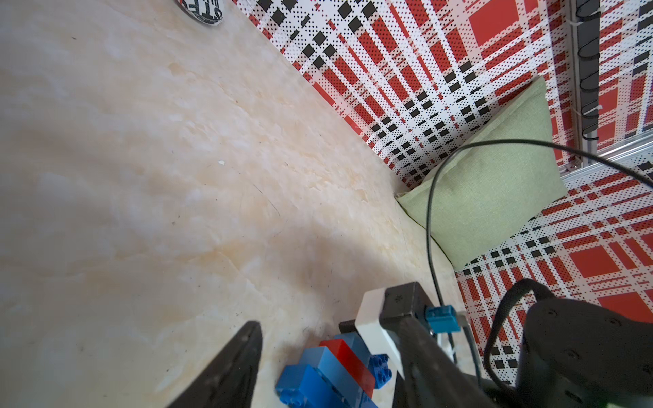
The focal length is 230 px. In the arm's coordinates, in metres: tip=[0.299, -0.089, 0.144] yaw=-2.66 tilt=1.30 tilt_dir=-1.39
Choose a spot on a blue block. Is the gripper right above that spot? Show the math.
Blue block: pixel (302, 388)
Going straight down, the gripper lands at: (192, 364)
Error right in the picture ≈ 0.081 m
Error up in the picture ≈ -0.012 m
Picture right, in the arm's axes = (cos(yaw), sin(yaw)) = (cos(-2.66), sin(-2.66)) = (-0.886, -0.463)
Picture up, in the arm's axes = (-sin(yaw), cos(yaw)) = (0.463, -0.886)
Move = error right · picture right + error up · picture up = 0.081 · (-0.886, -0.463) + (-0.012) · (0.463, -0.886) = (-0.077, -0.027) m
New position = tip + move = (0.299, -0.089) + (-0.077, -0.027) = (0.222, -0.116) m
Length of the move = √((-0.077)² + (-0.027)²) = 0.082 m
Lined up (within 0.02 m)? 0.082 ≥ 0.02, so no
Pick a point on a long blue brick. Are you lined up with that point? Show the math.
Long blue brick: pixel (352, 339)
Going straight down, the gripper lands at: (192, 364)
Error right in the picture ≈ 0.146 m
Error up in the picture ≈ 0.031 m
Picture right, in the arm's axes = (cos(yaw), sin(yaw)) = (cos(-2.66), sin(-2.66)) = (-0.886, -0.463)
Picture up, in the arm's axes = (-sin(yaw), cos(yaw)) = (0.463, -0.886)
Move = error right · picture right + error up · picture up = 0.146 · (-0.886, -0.463) + 0.031 · (0.463, -0.886) = (-0.115, -0.095) m
New position = tip + move = (0.299, -0.089) + (-0.115, -0.095) = (0.184, -0.184) m
Length of the move = √((-0.115)² + (-0.095)²) = 0.149 m
Lined up (within 0.02 m)? 0.149 ≥ 0.02, so no
